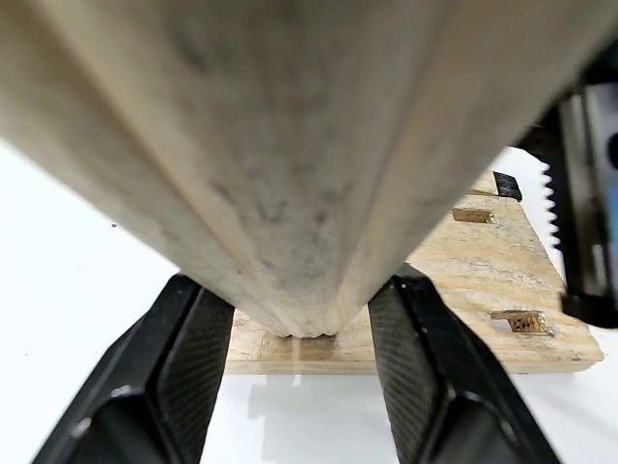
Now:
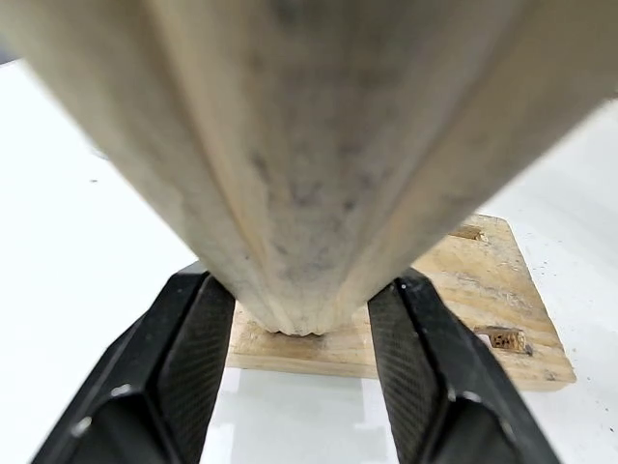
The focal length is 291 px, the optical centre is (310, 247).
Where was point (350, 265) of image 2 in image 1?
moved
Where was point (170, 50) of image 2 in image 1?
moved
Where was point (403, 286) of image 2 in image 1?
on the gripper
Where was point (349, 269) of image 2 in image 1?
moved
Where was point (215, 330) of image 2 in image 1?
on the gripper
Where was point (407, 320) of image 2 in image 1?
on the gripper
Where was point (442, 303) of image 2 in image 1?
on the gripper
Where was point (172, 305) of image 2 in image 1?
on the gripper
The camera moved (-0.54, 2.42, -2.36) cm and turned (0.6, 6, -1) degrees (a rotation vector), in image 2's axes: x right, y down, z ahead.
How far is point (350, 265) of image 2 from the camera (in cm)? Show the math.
In image 1: it moved, so can't triangulate
Depth ≈ 6.0 cm
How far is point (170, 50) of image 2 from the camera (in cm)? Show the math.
In image 1: it moved, so can't triangulate
Depth ≈ 3.0 cm
